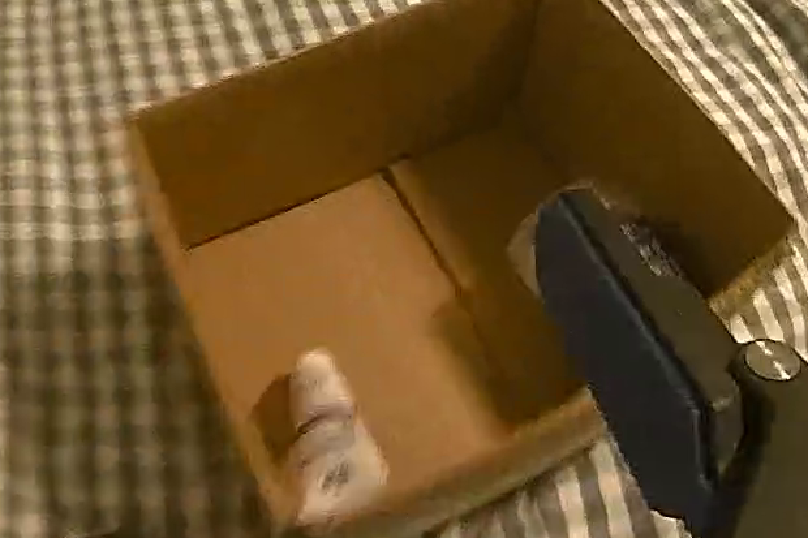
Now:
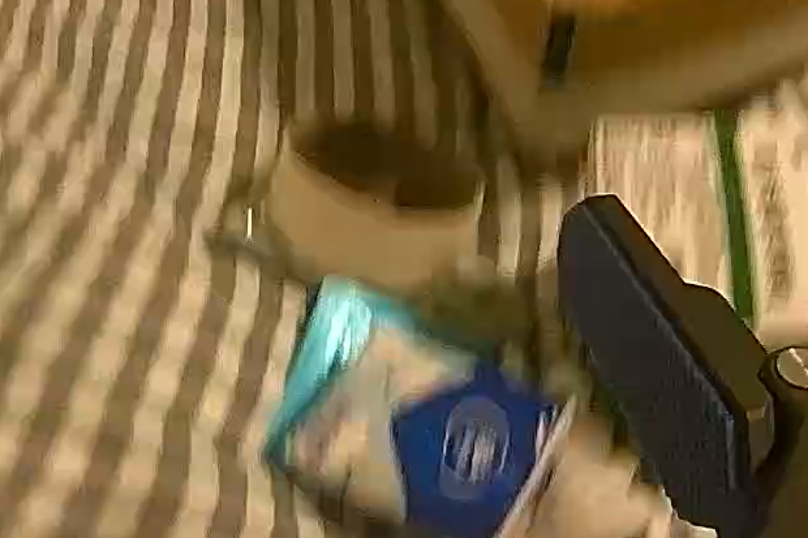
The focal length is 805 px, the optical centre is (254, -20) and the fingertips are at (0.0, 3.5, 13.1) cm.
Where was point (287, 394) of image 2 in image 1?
out of view
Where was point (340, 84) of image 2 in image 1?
[106, 477]
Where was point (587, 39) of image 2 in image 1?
[332, 536]
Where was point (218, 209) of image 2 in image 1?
out of view
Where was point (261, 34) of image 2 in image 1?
[23, 415]
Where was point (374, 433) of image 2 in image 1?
out of view
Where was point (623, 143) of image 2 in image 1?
out of view
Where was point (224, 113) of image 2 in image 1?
out of view
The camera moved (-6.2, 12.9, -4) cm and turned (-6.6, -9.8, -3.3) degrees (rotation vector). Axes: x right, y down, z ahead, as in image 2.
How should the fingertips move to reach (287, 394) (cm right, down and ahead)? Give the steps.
In image 1: out of view, so can't triangulate
Depth by eye ≈ 23.6 cm
Right of the camera ≈ 1.1 cm
Down from the camera ≈ 13.4 cm
Offset = (right, down, depth) - fingertips = (1.1, 13.4, 23.6) - (0.0, 3.5, 13.1) = (1.1, 9.9, 10.5) cm
Between the fingers? no
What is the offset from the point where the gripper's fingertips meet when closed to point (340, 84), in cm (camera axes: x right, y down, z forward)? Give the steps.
In image 1: (106, 477)
Lens distortion: too large to triangulate
Depth by eye ≈ 37.1 cm
Right of the camera = (x - centre x) * depth / focal length = (340 - 254) * 37.1 / 805 = 4.0 cm
Down from the camera = (y - centre y) * depth / focal length = (84 - (-20)) * 37.1 / 805 = 4.8 cm
Offset = (right, down, depth) - fingertips = (4.0, 4.8, 37.1) - (0.0, 3.5, 13.1) = (4.0, 1.3, 24.0) cm
Between the fingers? no
